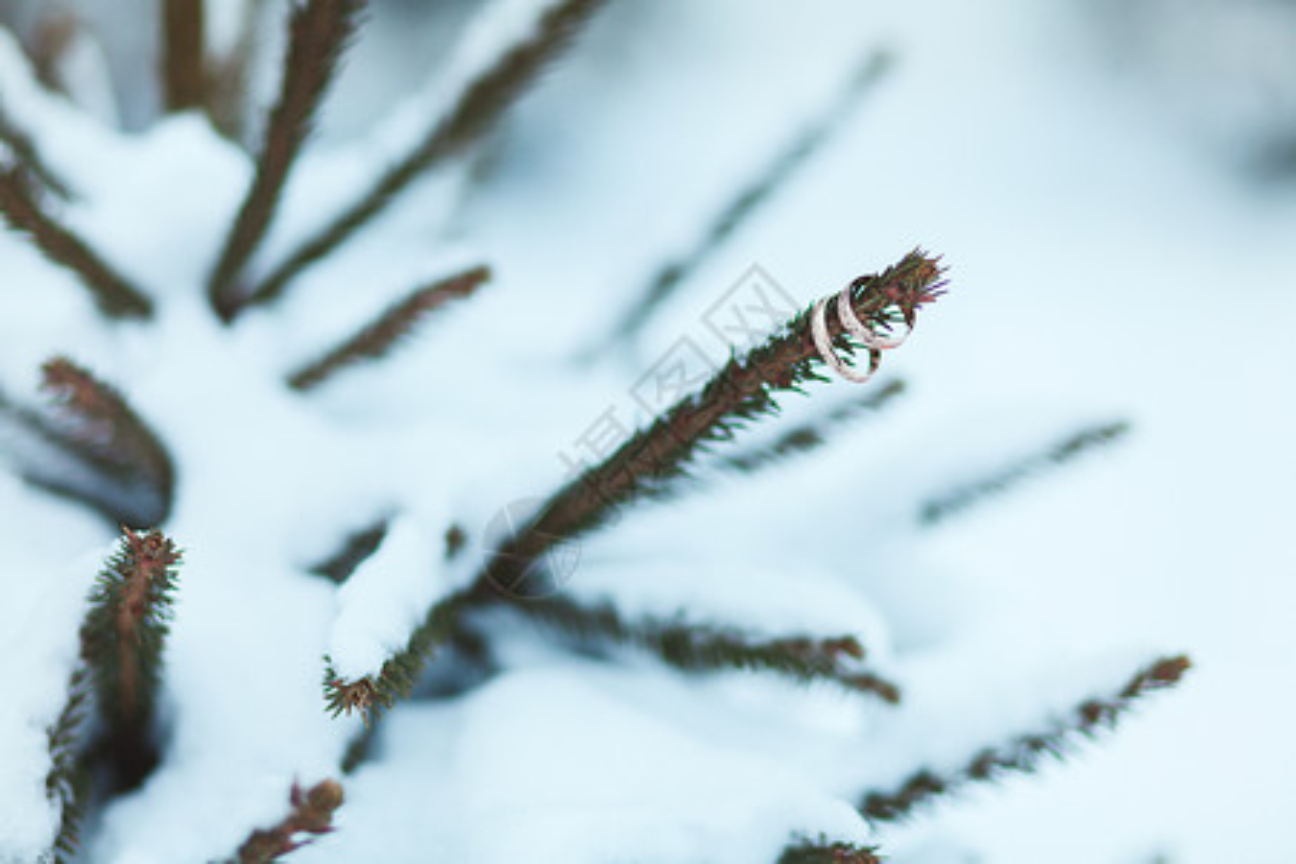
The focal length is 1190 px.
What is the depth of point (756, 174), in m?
0.424
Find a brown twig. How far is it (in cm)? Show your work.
Position in the image: (387, 329)
Opposite edges: (292, 387), (488, 269)
Apparent size = √((488 - 292)² + (387 - 269)²) = 229 px
Actual size ≈ 6.5 cm
Depth = focal length × actual size / apparent size = 1190 × 6.5 / 229 = 33.8 cm
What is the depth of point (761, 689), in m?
0.340
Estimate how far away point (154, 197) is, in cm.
37.2
